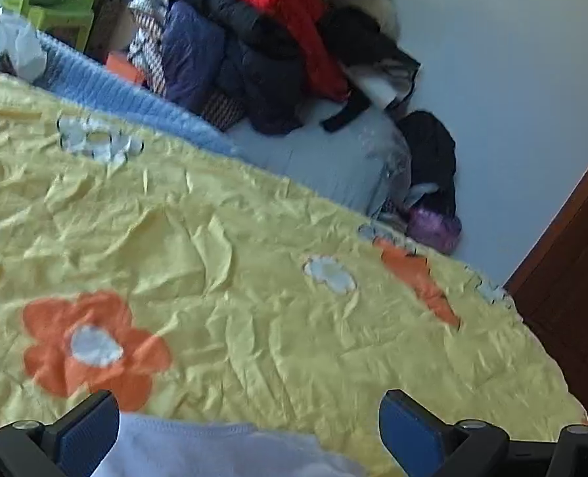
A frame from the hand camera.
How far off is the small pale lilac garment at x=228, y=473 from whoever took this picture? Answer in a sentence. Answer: The small pale lilac garment at x=228, y=473 is at a depth of 8.4 in.
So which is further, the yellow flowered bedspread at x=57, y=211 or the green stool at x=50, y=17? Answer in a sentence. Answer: Of the pair the yellow flowered bedspread at x=57, y=211 and the green stool at x=50, y=17, the one farther out is the green stool.
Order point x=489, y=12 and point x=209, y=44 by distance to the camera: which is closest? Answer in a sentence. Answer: Comparing point x=489, y=12 and point x=209, y=44, the smaller distance from the camera belongs to point x=209, y=44.
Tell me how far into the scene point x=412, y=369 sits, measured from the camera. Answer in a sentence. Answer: The range from the camera to point x=412, y=369 is 16.6 in.
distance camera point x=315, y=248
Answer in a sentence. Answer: From where the picture was taken, point x=315, y=248 is about 20.6 in away.
